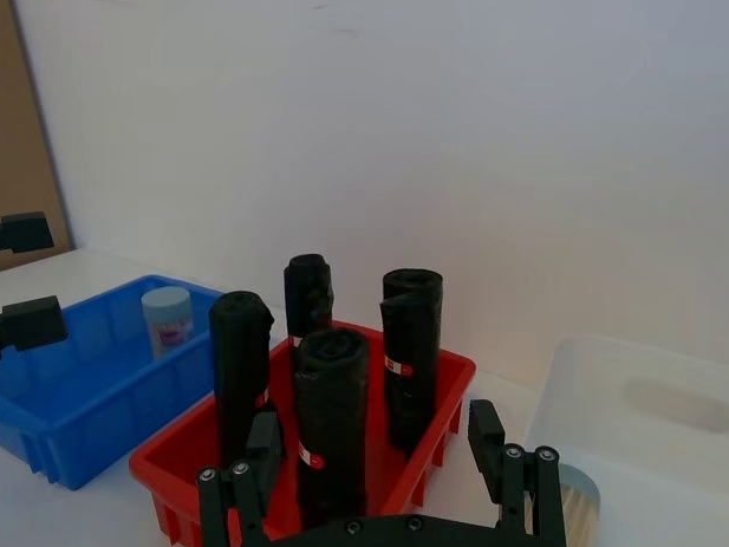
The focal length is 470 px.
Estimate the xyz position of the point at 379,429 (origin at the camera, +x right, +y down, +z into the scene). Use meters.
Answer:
(0.014, 0.146, 0.433)

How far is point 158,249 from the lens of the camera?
75.4 cm

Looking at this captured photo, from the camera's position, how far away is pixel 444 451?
16.61 inches

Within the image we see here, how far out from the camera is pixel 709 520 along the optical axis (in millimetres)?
348

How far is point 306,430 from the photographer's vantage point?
0.900 ft

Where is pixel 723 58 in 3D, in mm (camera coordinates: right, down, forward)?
(266, -159, 343)

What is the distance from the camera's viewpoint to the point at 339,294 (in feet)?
1.984

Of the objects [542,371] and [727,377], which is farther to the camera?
[542,371]

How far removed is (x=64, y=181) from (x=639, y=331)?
0.901 m

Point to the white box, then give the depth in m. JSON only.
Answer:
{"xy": [649, 405], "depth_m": 0.374}

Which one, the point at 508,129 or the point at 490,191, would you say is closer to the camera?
the point at 508,129

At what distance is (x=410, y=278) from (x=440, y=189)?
15.9cm

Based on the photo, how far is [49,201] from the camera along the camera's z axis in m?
0.808

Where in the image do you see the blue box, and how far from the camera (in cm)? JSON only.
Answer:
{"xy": [83, 389], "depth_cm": 48.2}

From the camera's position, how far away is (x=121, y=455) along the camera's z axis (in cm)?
39.9

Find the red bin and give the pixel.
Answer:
(443, 389)

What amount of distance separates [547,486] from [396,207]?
0.410 metres

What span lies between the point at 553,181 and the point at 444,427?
24.6 centimetres

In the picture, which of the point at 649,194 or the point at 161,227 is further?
the point at 161,227

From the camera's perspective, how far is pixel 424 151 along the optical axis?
482 millimetres
